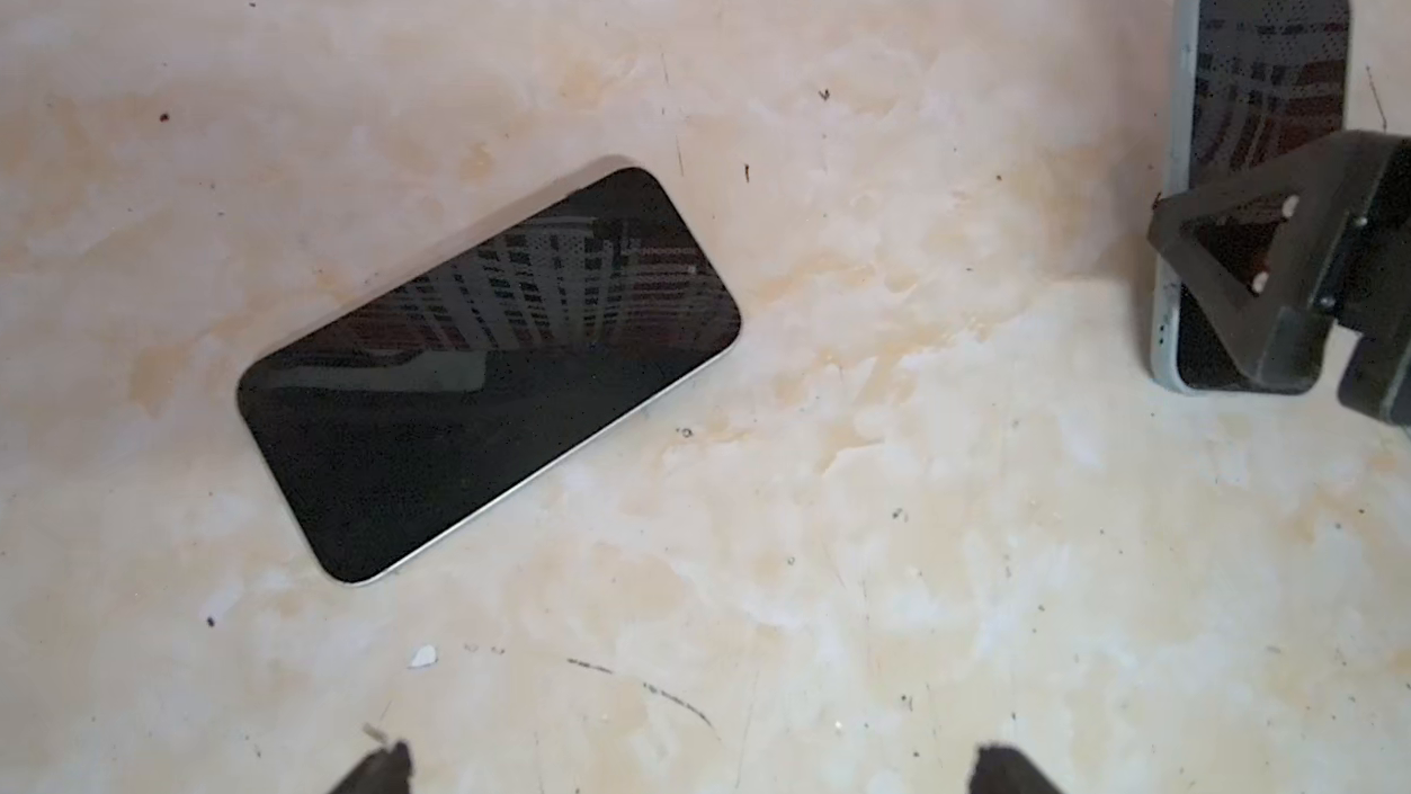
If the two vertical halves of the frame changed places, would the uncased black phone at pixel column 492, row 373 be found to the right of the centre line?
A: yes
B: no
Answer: A
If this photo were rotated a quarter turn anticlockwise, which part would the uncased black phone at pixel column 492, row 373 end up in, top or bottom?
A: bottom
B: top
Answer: A
